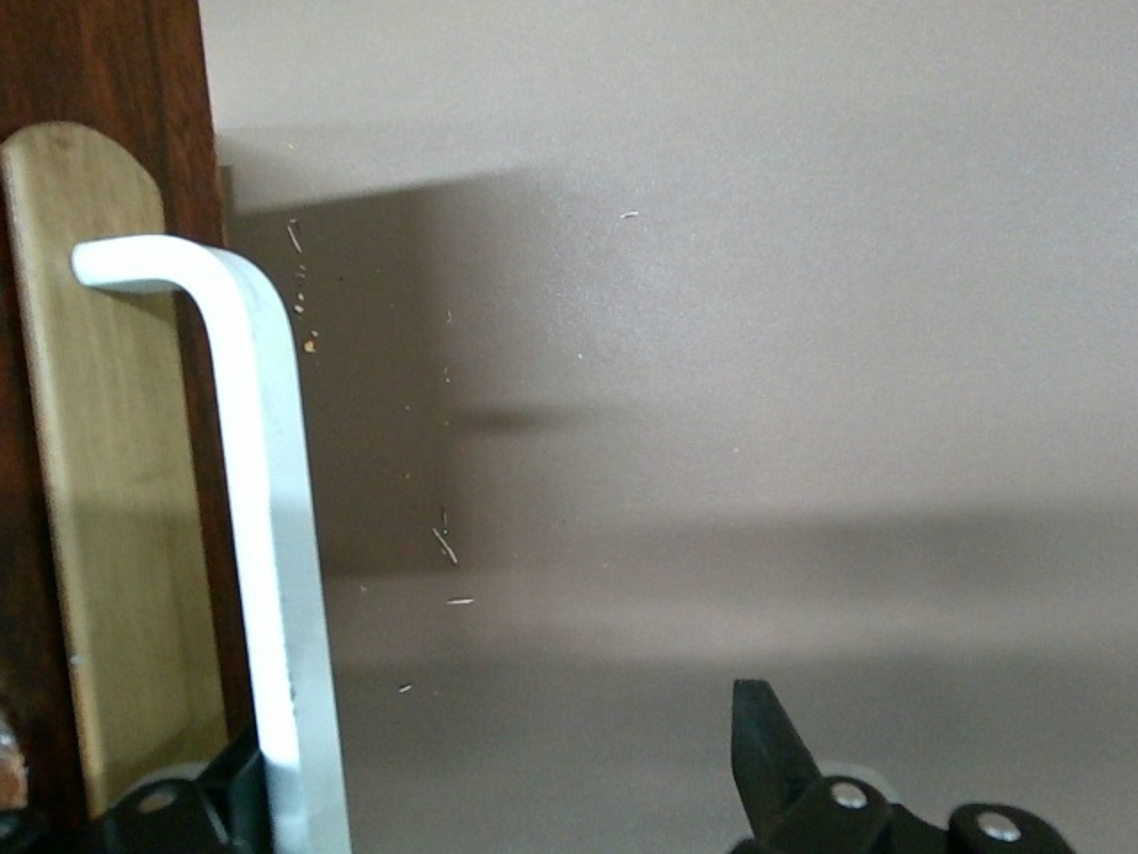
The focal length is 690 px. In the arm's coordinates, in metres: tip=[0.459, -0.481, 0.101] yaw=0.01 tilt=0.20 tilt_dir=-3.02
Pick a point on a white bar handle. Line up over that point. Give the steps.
White bar handle: pixel (246, 321)
Where the gripper would land: (602, 562)
Offset right in the image ≈ -0.032 m
Offset up in the image ≈ 0.086 m
Image right, in the arm's axes = (cos(yaw), sin(yaw)) = (cos(0.01), sin(0.01)) = (1.000, 0.010)
Image up, in the arm's axes = (-sin(yaw), cos(yaw)) = (-0.010, 1.000)
Move = offset right × image right + offset up × image up = -0.032 × (1.000, 0.010) + 0.086 × (-0.010, 1.000) = (-0.033, 0.086) m
Goal = tip + move = (0.459, -0.481) + (-0.033, 0.086) = (0.426, -0.395) m
Distance to move = √((-0.033)² + 0.086²) = 0.092 m
Lined up before moving (within 0.02 m)? 0.092 ≥ 0.02, so no
